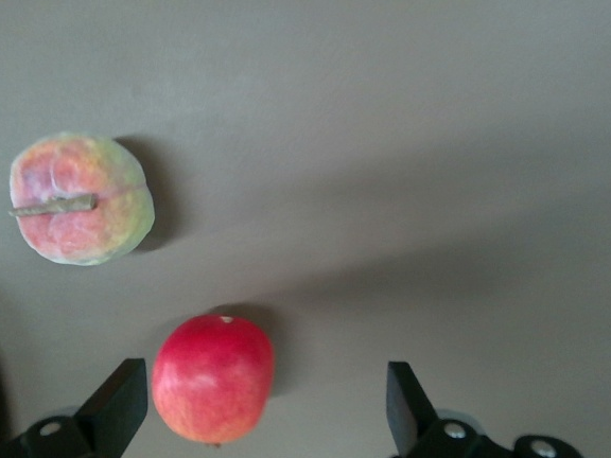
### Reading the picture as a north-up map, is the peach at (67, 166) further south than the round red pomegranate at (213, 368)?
no

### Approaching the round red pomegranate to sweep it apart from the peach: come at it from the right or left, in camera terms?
left

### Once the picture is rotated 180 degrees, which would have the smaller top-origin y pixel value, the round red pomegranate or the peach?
the round red pomegranate

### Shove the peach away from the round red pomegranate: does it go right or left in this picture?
left

